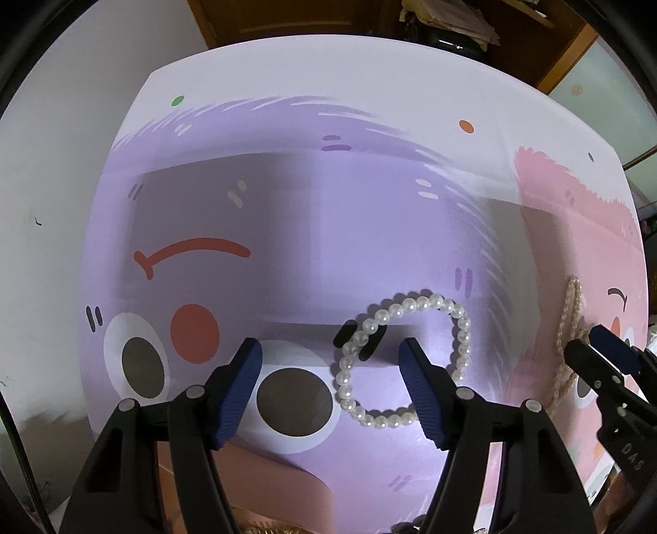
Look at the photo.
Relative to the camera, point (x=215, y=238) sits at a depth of 130 millimeters.
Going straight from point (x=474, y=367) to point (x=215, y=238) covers 164 millimeters.
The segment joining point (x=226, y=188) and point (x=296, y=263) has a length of 62 millimeters.
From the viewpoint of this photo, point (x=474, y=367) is 120 millimeters away.
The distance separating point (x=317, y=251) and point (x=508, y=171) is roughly 148 millimeters.
